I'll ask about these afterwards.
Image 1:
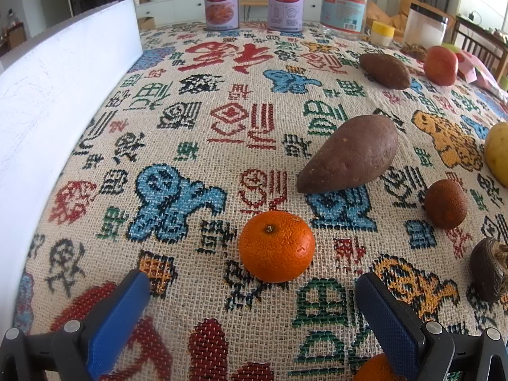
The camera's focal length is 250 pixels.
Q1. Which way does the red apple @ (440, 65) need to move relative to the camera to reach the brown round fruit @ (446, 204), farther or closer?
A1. Closer.

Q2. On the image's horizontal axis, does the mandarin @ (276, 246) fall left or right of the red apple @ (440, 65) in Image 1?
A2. Left.

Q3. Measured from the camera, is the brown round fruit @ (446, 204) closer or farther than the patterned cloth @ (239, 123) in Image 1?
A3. Closer.

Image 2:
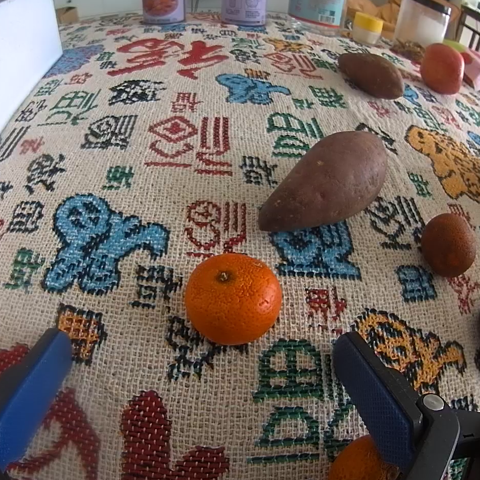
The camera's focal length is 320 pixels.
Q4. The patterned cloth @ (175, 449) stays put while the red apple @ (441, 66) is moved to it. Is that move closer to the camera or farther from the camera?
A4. Closer.

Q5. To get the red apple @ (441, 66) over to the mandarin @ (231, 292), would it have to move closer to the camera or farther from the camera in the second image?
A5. Closer.

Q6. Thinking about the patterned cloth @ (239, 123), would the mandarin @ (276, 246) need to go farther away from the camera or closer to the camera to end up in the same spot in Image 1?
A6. Farther.

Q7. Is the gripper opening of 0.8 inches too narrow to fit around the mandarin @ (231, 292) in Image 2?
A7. Yes.

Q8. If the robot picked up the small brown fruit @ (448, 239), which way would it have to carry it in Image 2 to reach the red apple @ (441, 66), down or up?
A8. Up.

